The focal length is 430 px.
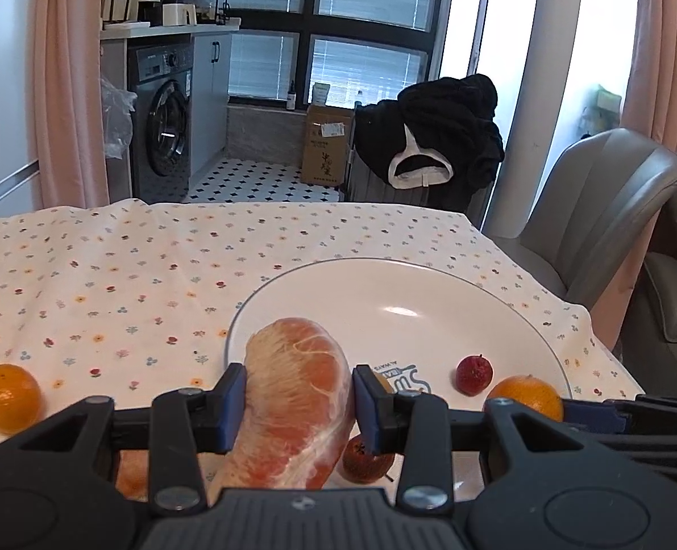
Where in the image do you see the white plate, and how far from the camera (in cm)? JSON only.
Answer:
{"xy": [397, 304], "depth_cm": 30.3}

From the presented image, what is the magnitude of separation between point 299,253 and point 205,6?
2499mm

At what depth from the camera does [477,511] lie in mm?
56

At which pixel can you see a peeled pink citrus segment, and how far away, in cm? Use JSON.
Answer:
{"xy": [295, 378], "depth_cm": 12.8}

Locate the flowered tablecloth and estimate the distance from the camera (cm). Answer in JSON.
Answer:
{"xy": [79, 281], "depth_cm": 28.9}

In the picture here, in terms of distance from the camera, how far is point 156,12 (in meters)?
1.491

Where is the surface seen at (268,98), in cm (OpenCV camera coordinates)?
(-44.1, -115.9, 257.2)

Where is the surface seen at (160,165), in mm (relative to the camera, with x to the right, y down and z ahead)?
(-749, -470, 1642)

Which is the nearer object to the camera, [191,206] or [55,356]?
[55,356]

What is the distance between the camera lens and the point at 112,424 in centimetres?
8.1

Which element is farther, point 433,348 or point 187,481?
point 433,348

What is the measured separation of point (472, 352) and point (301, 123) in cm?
246.1

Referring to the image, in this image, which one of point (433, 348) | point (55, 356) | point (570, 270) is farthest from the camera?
point (570, 270)

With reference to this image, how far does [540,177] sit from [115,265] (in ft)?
3.831

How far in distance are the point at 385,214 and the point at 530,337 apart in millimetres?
255

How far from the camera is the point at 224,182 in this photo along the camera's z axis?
7.639 ft

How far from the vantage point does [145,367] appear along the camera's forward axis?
0.777ft

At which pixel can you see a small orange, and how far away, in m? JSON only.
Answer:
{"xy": [9, 398], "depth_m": 0.163}

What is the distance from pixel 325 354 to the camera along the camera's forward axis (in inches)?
5.31

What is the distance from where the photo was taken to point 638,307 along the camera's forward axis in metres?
1.071

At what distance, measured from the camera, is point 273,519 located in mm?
54
